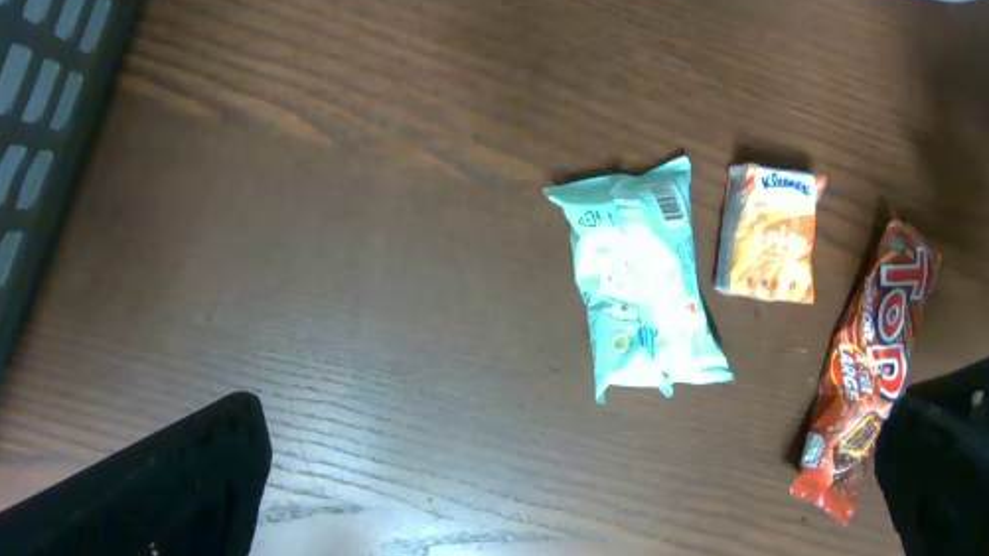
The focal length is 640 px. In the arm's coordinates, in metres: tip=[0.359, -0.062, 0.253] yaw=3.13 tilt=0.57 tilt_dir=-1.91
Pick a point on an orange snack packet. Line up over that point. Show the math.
Orange snack packet: pixel (764, 271)
Spot straight below the gripper: (471, 304)
Error right in the image ~ 0.156 m
Error up in the image ~ 0.020 m
Image right, in the arm's axes = (cos(yaw), sin(yaw)) = (cos(3.13), sin(3.13)) = (-1.000, 0.012)
Image up, in the arm's axes = (-sin(yaw), cos(yaw)) = (-0.012, -1.000)
Move = error right * image right + error up * image up = 0.156 * (-1.000, 0.012) + 0.020 * (-0.012, -1.000) = (-0.156, -0.018) m
Target = tip + move = (0.359, -0.062) + (-0.156, -0.018) = (0.203, -0.080) m
Distance to move = sqrt((-0.156)**2 + (-0.018)**2) = 0.157 m
Lined up before the move (within 0.02 m)? 0.157 >= 0.02, so no
